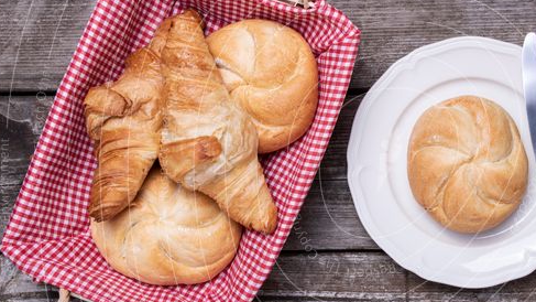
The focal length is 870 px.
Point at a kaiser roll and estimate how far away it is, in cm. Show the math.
Pixel: (168, 235)
Endpoints: (91, 233), (239, 237)
Apparent size = sqrt((239 - 91)^2 + (237 - 233)^2) = 148 px
Actual size: about 11.4 cm
Distance from the camera = focal length * actual size / apparent size = 870 * 11.4 / 148 = 67.0 cm
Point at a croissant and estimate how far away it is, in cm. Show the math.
Pixel: (210, 131)
Endpoints: (175, 17), (252, 228)
Apparent size = sqrt((252 - 175)^2 + (228 - 17)^2) = 225 px
Actual size: about 16.7 cm
Distance from the camera = focal length * actual size / apparent size = 870 * 16.7 / 225 = 64.6 cm
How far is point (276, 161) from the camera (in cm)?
70.6
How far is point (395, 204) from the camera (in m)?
0.723
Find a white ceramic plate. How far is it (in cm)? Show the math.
Pixel: (391, 162)
Endpoints: (419, 50), (510, 279)
Apparent size = sqrt((510 - 419)^2 + (279 - 50)^2) = 246 px
Actual size: about 20.4 cm
Distance from the camera = focal length * actual size / apparent size = 870 * 20.4 / 246 = 72.1 cm
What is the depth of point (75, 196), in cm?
70.4
